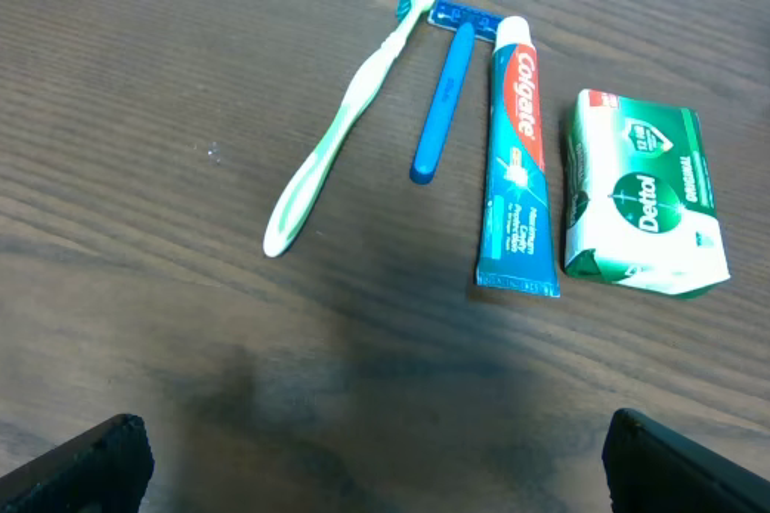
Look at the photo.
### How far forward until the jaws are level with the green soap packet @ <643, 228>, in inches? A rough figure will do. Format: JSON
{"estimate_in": 4}

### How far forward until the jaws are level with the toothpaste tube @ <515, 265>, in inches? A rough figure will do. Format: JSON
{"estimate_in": 4}

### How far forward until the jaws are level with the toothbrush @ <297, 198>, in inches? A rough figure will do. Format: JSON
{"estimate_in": 4}

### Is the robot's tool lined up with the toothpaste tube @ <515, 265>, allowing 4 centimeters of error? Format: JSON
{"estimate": false}

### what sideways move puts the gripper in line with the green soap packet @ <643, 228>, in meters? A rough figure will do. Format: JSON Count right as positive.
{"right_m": 0.11}

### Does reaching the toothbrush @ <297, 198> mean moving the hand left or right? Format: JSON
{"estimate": "left"}

